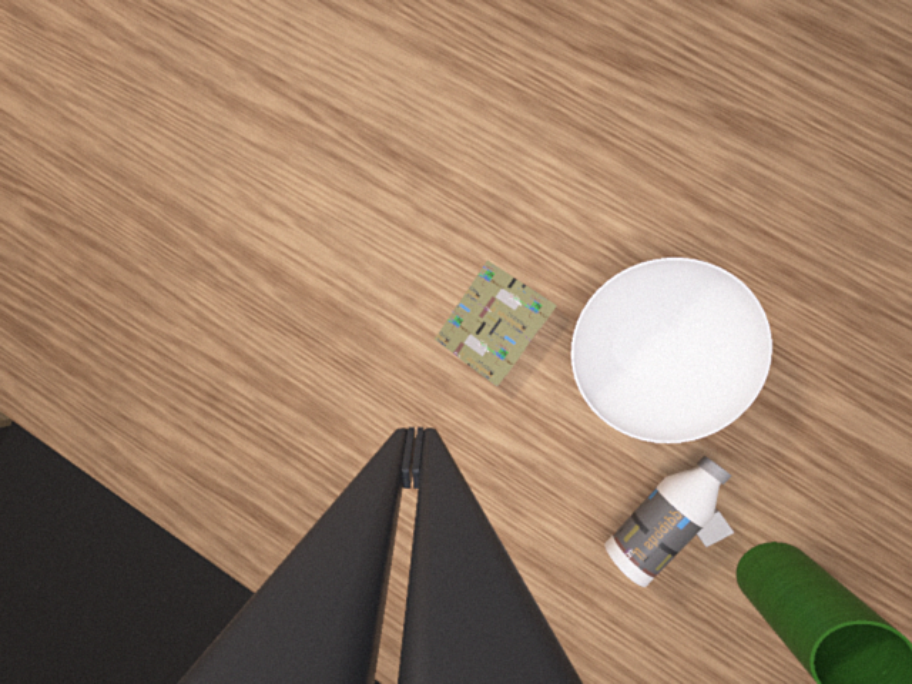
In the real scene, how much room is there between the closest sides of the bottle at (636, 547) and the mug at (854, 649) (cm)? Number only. 8.3
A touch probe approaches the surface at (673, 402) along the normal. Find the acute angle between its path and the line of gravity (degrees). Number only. 41
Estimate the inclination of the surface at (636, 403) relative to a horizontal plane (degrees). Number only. 41
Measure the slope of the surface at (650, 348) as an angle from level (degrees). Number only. 0
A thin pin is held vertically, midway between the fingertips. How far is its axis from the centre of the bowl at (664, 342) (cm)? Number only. 18.3
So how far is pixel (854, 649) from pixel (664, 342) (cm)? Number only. 34.7
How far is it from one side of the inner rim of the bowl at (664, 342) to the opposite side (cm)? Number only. 18.2
